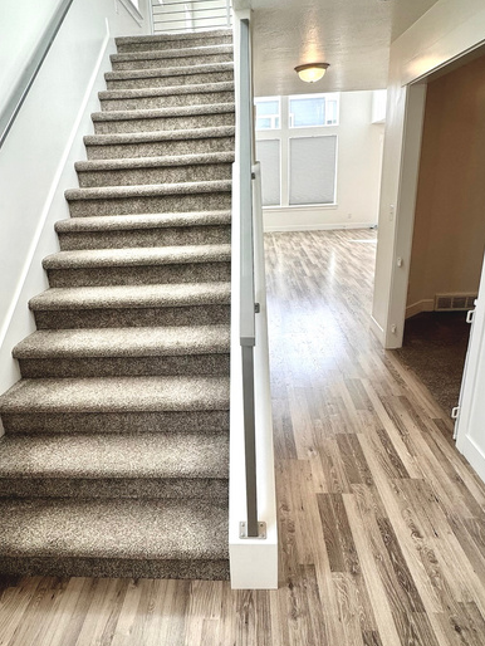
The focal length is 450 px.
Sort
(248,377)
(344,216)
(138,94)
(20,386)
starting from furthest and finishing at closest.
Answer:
(344,216) → (138,94) → (20,386) → (248,377)

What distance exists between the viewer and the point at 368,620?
4.95ft

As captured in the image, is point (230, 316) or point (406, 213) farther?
point (406, 213)

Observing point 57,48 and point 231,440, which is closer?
point 231,440

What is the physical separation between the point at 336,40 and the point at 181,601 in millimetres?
3644

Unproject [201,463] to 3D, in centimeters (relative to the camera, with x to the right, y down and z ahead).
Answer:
(-17, 57, 179)

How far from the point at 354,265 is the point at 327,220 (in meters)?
3.50

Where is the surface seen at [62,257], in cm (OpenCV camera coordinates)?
(-101, -36, 247)

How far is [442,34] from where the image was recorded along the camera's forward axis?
8.57ft

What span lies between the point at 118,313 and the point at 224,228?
0.76m

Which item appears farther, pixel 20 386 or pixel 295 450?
pixel 295 450

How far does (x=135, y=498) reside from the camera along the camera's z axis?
183 centimetres

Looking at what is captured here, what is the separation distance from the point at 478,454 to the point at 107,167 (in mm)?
2657

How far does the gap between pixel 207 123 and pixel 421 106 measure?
1.50 metres

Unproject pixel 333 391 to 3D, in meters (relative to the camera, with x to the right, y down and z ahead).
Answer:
(0.62, 0.47, 3.10)

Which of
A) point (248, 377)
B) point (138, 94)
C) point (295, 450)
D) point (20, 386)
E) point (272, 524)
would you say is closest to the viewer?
point (248, 377)

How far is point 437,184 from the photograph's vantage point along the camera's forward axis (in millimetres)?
4523

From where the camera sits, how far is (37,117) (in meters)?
2.47

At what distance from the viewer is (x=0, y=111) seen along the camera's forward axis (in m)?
2.11

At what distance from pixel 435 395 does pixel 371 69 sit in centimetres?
330

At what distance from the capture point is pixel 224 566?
164cm

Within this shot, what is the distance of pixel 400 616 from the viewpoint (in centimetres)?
152

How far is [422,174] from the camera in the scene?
4.46 m
